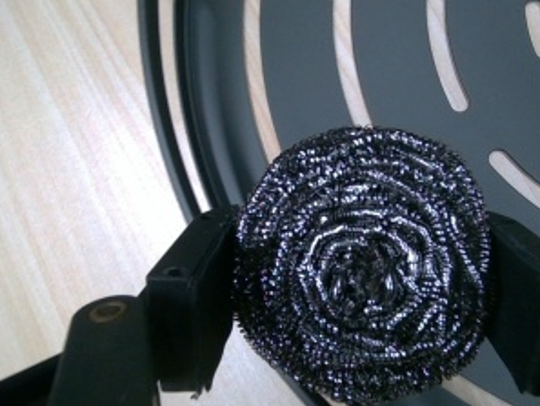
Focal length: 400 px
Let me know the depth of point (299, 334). 69 mm.
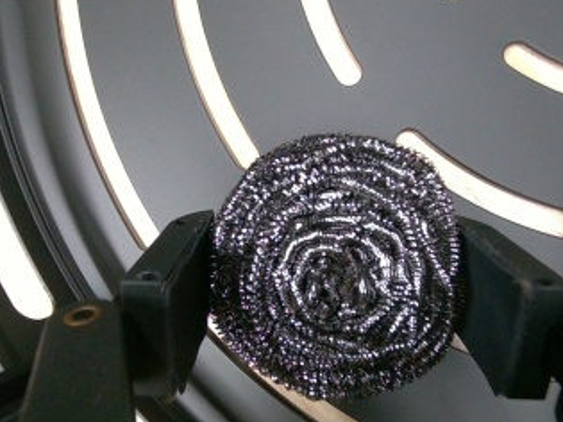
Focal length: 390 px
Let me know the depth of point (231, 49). 124 mm.
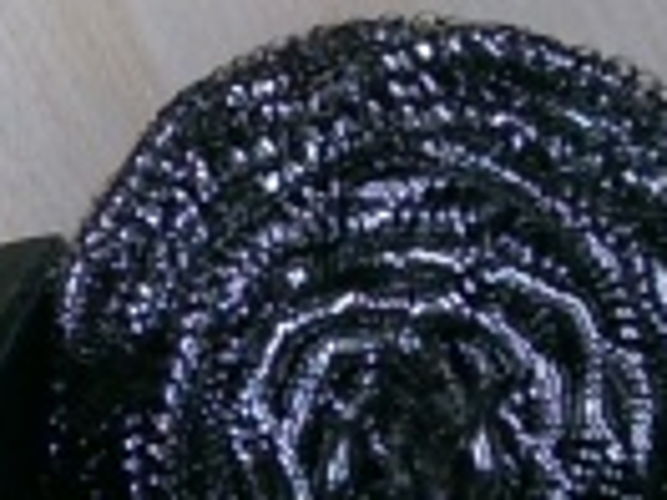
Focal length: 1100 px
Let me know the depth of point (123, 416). 71 mm.
